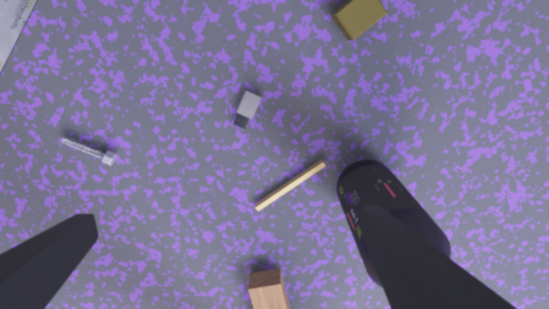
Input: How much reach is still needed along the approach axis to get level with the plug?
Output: 0.196 meters
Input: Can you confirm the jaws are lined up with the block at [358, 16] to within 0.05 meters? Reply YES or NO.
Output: NO
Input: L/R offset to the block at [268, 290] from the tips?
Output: right 0.010 meters
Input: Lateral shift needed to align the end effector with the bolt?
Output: left 0.159 meters
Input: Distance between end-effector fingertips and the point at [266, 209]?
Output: 0.229 meters
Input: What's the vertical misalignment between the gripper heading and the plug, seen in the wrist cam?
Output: up 0.005 meters
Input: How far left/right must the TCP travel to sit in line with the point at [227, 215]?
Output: left 0.033 meters
